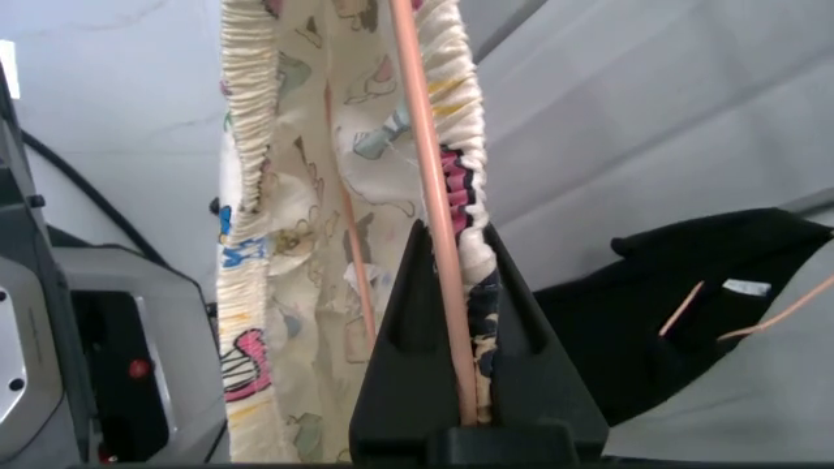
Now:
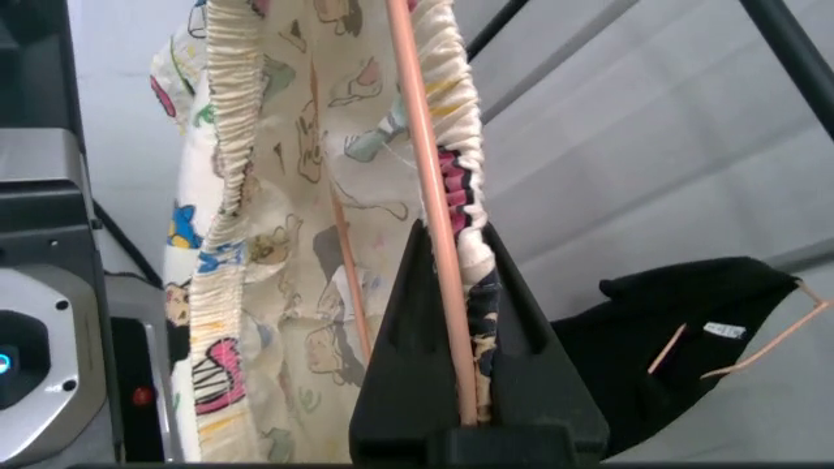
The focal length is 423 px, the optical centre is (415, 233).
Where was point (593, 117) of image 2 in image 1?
[601, 51]
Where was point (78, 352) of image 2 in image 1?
[24, 347]
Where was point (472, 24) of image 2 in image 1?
out of view
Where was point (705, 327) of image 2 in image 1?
[725, 285]
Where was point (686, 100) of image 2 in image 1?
[706, 25]
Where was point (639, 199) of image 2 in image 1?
[651, 141]
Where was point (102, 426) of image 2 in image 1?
[61, 425]
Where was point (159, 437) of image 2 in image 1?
[161, 407]
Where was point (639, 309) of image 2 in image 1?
[651, 262]
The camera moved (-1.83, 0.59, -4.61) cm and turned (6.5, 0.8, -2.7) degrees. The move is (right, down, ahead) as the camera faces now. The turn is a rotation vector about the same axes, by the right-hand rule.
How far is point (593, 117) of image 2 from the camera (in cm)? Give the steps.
Match in image 1: (601, 51)
Lens distortion: small
Without the rotation = (601, 51) rotated by (-6.5, -0.8, 2.7) degrees = (594, 115)
Disparity in y = 115 − 117 = -2 px, too small to triangulate
Estimated depth ≈ 82.8 cm
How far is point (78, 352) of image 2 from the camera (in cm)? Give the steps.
Match in image 1: (24, 347)
Lens distortion: too large to triangulate
Estimated depth ≈ 30.9 cm
